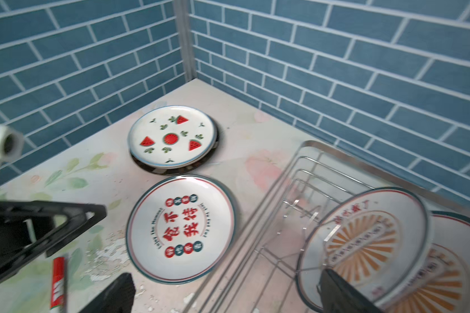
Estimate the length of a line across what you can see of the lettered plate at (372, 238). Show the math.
True size ≈ 16.8 cm
Edges: (309, 307), (418, 198)
Size in pixels = √((418 − 309)² + (307 − 198)²) = 154 px
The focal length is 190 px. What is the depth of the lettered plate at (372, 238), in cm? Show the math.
Distance from the camera = focal length × true size / size in pixels = 190 × 16.8 / 154 = 20.7 cm
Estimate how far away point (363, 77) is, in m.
0.392
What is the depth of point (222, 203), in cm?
38.6
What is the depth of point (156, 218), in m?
0.377
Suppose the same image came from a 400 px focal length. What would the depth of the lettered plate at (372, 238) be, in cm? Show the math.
Distance from the camera = focal length × true size / size in pixels = 400 × 16.8 / 154 = 43.6 cm
